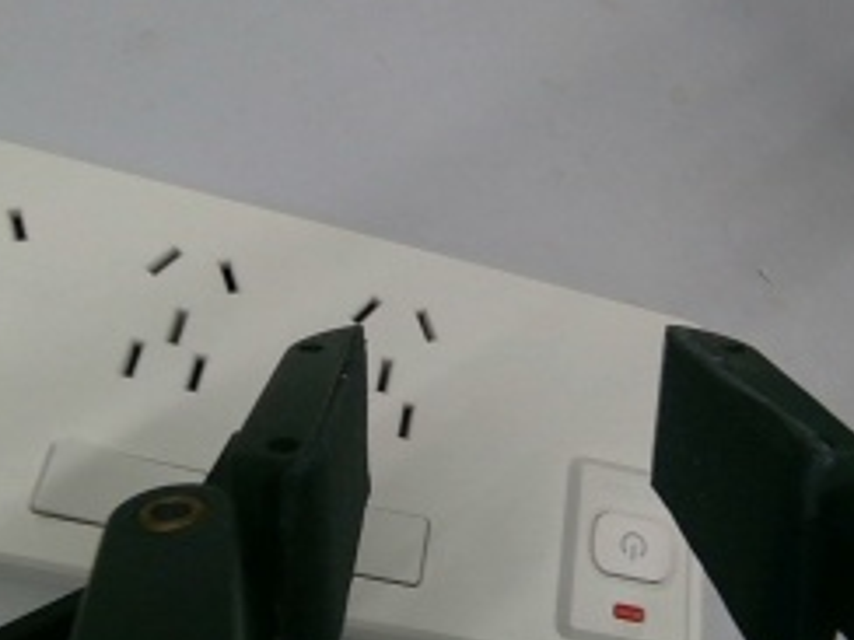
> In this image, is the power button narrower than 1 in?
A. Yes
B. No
A. Yes
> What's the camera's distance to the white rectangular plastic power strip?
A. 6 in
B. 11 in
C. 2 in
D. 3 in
A. 6 in
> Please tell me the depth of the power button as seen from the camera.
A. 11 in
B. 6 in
B. 6 in
